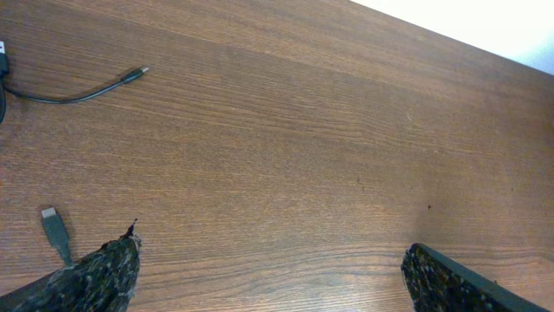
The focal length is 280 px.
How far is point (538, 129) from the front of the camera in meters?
0.58

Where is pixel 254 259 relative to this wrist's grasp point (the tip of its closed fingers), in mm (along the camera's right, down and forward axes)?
(-21, 67, 181)

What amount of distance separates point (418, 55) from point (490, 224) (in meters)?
0.30

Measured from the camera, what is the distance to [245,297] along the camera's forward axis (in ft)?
0.86

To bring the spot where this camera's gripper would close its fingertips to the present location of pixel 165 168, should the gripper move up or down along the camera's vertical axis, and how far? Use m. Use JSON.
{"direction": "up", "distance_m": 0.022}

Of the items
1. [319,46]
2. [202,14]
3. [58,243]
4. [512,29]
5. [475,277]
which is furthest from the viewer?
[512,29]

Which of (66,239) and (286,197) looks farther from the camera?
(286,197)

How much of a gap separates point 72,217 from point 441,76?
0.57 metres

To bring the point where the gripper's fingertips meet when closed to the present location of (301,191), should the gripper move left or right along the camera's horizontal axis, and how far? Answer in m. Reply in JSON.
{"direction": "right", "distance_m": 0.028}

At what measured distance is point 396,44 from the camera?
473 millimetres

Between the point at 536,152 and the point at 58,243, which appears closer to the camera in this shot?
the point at 58,243

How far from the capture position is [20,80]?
242mm

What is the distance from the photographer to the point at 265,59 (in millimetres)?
354

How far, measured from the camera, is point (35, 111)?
0.24 m

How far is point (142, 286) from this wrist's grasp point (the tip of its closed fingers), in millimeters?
192

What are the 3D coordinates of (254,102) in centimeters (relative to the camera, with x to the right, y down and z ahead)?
(-2.8, -6.3, 32.9)

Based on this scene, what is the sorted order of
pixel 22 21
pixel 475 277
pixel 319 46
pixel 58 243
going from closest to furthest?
1. pixel 475 277
2. pixel 58 243
3. pixel 22 21
4. pixel 319 46

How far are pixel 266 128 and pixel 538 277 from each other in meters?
0.49

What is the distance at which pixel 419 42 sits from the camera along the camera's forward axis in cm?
50.3

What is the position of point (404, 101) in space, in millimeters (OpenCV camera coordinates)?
(198, -86, 437)

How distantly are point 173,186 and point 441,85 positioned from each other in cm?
47.4

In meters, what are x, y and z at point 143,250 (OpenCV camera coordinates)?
(-0.116, 0.080, 0.241)

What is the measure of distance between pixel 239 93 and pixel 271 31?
0.360ft

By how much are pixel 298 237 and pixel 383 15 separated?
1.349 ft

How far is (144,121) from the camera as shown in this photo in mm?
273

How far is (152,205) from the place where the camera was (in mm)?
254

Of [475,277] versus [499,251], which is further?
[499,251]
